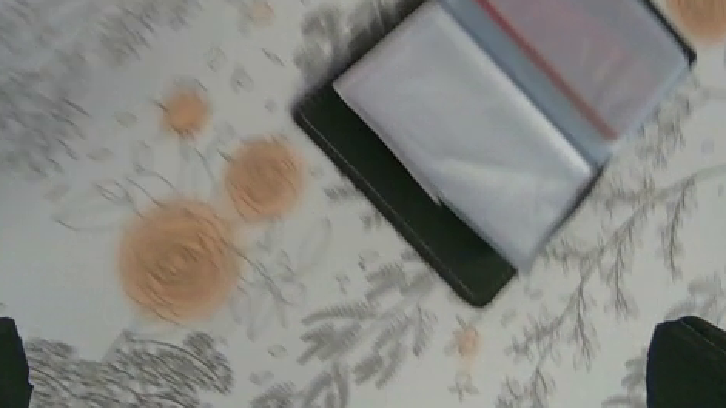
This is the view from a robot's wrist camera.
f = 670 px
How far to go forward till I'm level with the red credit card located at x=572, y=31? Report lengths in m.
0.190 meters.
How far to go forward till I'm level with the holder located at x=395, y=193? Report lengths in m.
0.145 meters.
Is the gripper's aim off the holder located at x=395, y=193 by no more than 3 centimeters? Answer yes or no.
No.
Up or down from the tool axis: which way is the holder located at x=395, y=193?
Down.
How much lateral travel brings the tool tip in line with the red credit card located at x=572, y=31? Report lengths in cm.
9.6 centimeters to the right.
